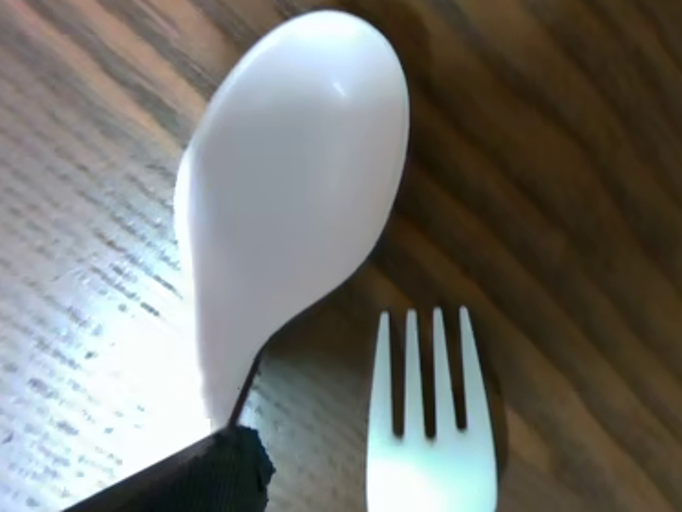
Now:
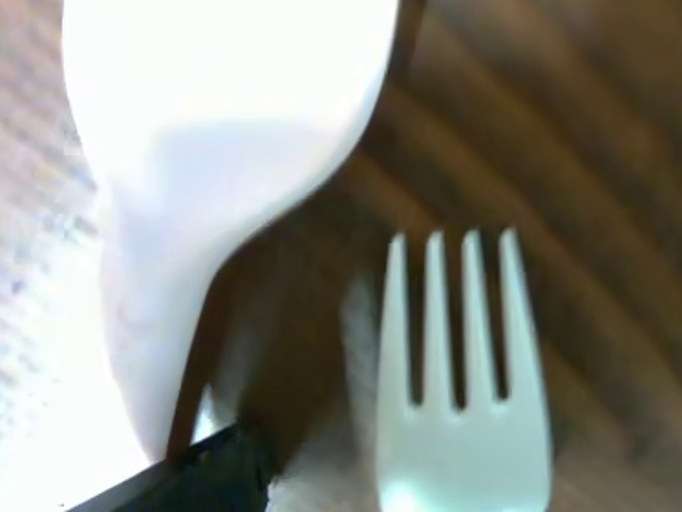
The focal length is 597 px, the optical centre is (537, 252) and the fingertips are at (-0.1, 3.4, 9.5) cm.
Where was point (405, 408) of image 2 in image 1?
[389, 439]
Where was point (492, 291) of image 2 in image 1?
[453, 351]
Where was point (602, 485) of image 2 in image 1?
[535, 498]
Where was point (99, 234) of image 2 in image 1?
[162, 313]
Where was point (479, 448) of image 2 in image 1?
[444, 469]
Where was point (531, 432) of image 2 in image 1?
[482, 455]
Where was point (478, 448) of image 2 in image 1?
[443, 470]
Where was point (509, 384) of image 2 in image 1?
[466, 419]
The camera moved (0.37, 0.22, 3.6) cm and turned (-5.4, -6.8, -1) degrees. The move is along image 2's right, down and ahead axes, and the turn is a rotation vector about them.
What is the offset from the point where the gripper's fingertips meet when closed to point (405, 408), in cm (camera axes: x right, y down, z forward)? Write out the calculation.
Match in image 1: (389, 439)
Lens distortion: small
With the camera's turn undone = (389, 439) rotated by (5.4, 6.8, 1) degrees = (462, 374)
Disparity in x = 462 - 405 = 57 px
Pixels from centre = 462 - 537 = -75 px
Depth = (focal length * move right - pixels from centre * move ahead) / disparity = (597 * 0.37 - (-75) * 3.6) / 57 = (220.89 - (-270)) / 57 = 490.89 / 57 = 8.6 cm
Right of the camera = (x - centre x) * depth / focal length = (405 - 537) * 8.6 / 597 = -1.9 cm
Down from the camera = (y - centre y) * depth / focal length = (408 - 252) * 8.6 / 597 = 2.2 cm
Offset = (right, down, depth) - fingertips = (-1.9, 2.2, 8.6) - (-0.1, 3.4, 9.5) = (-1.8, -1.2, -0.9) cm
Between the fingers? maybe
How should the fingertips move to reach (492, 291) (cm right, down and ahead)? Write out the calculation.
Match in image 1: (453, 351)
Lens distortion: small
With the camera's turn undone = (453, 351) rotated by (5.4, 6.8, 1) degrees = (524, 292)
Disparity in x = 524 - 492 = 32 px
Pixels from centre = 524 - 537 = -13 px
Depth = (focal length * move right - pixels from centre * move ahead) / disparity = (597 * 0.37 - (-13) * 3.6) / 32 = (220.89 - (-46.8)) / 32 = 267.69 / 32 = 8.4 cm
Right of the camera = (x - centre x) * depth / focal length = (492 - 537) * 8.4 / 597 = -0.6 cm
Down from the camera = (y - centre y) * depth / focal length = (291 - 252) * 8.4 / 597 = 0.5 cm
Offset = (right, down, depth) - fingertips = (-0.6, 0.5, 8.4) - (-0.1, 3.4, 9.5) = (-0.5, -2.9, -1.1) cm
Between the fingers? no
